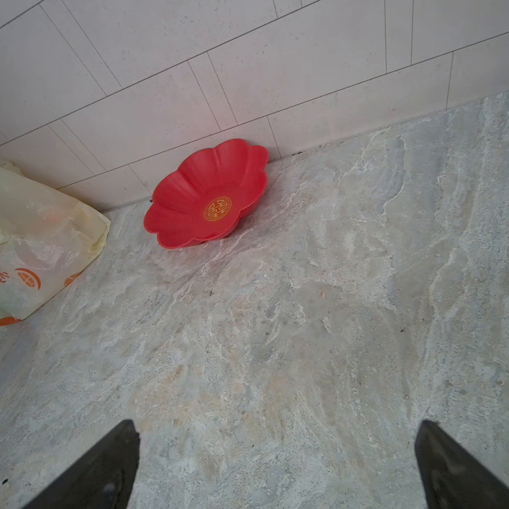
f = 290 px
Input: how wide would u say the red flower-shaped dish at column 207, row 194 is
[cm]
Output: roughly 25 cm
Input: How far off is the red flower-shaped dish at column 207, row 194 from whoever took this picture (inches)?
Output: roughly 23 in
